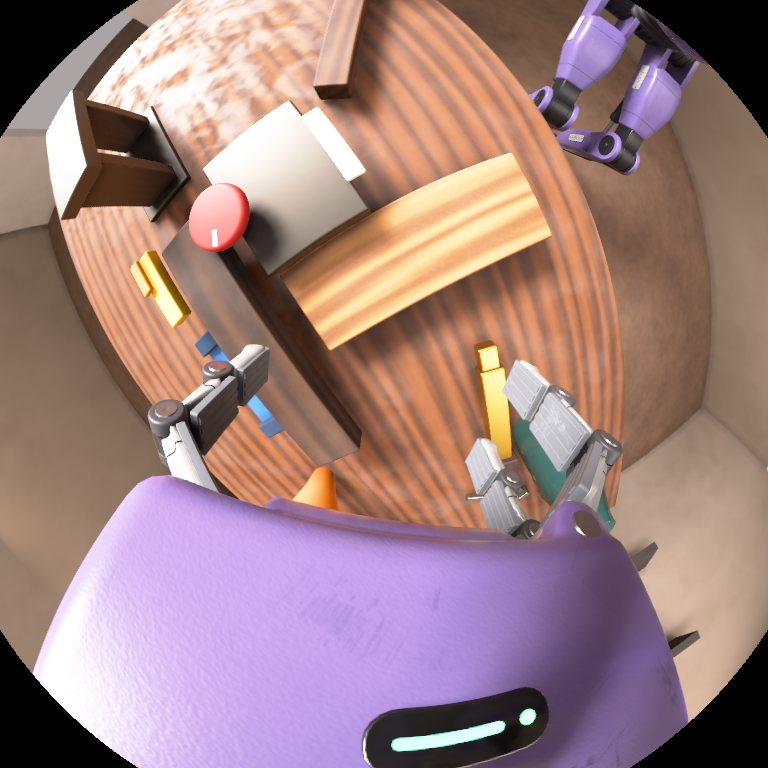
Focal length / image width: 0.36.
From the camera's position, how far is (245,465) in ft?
1.127

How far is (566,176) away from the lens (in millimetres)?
171

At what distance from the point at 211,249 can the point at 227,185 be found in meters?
0.047

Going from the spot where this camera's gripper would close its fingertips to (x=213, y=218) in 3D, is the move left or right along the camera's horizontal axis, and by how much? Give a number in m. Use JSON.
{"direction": "left", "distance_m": 0.118}

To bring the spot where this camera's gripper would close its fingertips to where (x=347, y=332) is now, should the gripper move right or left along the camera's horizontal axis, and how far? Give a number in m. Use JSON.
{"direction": "left", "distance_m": 0.030}

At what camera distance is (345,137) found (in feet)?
0.558

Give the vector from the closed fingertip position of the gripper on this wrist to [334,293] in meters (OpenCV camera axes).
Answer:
(-0.039, -0.076, 0.063)

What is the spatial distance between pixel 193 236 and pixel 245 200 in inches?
1.90

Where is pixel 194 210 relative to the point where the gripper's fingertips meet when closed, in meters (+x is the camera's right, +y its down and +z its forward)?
(-0.136, -0.128, -0.011)

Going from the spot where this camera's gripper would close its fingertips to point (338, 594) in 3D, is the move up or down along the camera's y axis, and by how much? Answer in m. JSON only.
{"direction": "down", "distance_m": 0.017}

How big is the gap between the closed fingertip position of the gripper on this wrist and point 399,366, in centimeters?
12.6

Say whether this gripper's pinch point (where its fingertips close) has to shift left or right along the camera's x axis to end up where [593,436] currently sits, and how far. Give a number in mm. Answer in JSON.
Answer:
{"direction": "right", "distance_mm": 76}

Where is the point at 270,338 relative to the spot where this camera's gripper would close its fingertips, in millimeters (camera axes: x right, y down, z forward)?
(-87, -39, 49)

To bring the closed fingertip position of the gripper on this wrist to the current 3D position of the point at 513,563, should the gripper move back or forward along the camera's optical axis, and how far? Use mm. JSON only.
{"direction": "back", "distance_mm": 119}

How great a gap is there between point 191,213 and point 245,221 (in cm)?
4.8

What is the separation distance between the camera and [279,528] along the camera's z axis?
27 mm

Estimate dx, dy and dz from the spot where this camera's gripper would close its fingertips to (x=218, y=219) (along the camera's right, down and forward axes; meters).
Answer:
(-0.114, -0.117, -0.006)

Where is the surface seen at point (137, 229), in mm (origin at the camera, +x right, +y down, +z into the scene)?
(-292, -183, 194)

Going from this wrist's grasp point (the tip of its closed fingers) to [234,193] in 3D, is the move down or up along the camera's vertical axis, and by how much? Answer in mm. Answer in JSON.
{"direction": "up", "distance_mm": 131}

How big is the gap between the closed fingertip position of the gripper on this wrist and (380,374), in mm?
128
